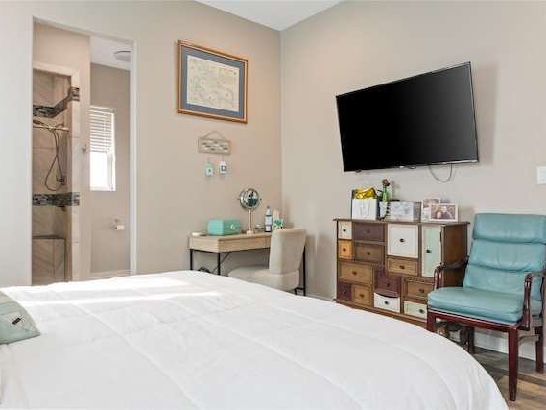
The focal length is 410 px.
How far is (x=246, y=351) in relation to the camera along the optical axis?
112 cm

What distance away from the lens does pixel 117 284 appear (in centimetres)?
207

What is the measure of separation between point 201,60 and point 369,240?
7.79 feet

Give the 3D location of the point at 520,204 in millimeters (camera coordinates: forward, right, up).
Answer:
(2864, 1734, 7)

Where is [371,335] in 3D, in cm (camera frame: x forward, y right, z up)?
(128, 31, -41)

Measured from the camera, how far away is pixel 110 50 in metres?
5.02

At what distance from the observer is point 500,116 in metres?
2.97

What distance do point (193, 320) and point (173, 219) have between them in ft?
8.19

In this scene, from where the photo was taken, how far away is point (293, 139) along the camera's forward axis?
4564 millimetres

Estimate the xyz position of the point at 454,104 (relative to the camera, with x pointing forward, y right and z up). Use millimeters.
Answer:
(3018, 1340, 744)

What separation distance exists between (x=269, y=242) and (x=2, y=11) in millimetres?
2850

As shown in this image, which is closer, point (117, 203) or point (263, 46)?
point (263, 46)

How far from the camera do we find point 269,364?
3.42 ft

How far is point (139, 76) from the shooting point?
3.62 metres

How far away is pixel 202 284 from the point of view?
207cm

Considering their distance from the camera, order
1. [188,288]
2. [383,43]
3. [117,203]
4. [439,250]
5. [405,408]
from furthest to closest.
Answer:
1. [117,203]
2. [383,43]
3. [439,250]
4. [188,288]
5. [405,408]

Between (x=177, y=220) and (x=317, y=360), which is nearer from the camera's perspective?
(x=317, y=360)

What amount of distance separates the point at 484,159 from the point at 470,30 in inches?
39.6

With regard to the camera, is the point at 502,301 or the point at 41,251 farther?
the point at 41,251

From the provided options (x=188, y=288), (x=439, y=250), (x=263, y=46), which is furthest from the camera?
(x=263, y=46)

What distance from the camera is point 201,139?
402cm

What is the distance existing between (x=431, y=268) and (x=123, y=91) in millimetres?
4790

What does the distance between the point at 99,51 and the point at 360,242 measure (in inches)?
158
